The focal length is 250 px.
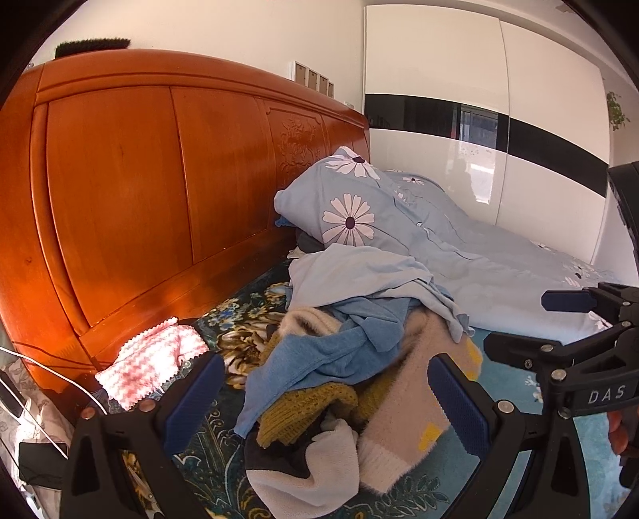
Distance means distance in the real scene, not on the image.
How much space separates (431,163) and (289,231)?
1.32 metres

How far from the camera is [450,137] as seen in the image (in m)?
1.33

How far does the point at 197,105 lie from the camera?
1.208 ft

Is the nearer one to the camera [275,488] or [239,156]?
[275,488]

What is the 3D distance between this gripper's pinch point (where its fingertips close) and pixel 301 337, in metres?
0.14

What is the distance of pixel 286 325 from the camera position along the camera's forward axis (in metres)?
0.28

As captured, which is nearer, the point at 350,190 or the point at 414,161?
the point at 350,190

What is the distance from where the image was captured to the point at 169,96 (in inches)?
12.09

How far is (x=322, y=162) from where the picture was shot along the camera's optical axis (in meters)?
0.66

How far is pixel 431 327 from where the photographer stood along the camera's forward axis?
290mm

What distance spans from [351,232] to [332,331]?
1.049ft

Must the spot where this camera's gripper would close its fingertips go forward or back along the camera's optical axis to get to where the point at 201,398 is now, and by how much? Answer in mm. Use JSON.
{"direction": "back", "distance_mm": 50}

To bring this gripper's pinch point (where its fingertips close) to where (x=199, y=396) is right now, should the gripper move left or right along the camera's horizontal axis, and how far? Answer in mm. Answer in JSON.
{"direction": "left", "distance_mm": 48}

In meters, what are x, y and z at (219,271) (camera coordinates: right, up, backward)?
(-0.253, 0.023, -0.561)

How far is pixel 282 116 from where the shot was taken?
62.4 centimetres

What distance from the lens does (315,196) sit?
572 mm

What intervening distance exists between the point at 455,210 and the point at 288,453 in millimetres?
1393

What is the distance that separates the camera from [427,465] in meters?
0.24

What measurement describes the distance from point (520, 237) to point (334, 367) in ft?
4.80

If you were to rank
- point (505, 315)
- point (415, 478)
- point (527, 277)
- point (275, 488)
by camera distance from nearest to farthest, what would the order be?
point (275, 488)
point (415, 478)
point (505, 315)
point (527, 277)

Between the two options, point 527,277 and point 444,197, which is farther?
point 444,197

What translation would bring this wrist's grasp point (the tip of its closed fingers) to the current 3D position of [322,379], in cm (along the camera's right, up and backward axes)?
(-0.1, -7.2, -11.8)

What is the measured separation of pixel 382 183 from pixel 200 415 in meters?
0.76

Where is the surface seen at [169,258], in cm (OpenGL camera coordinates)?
(-30.5, 4.4, -41.6)

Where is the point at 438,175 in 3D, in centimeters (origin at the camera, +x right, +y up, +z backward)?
(82.1, 75.5, -149.9)

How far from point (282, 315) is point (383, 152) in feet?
5.16

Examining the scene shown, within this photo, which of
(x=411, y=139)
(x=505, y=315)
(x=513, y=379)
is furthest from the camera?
(x=411, y=139)
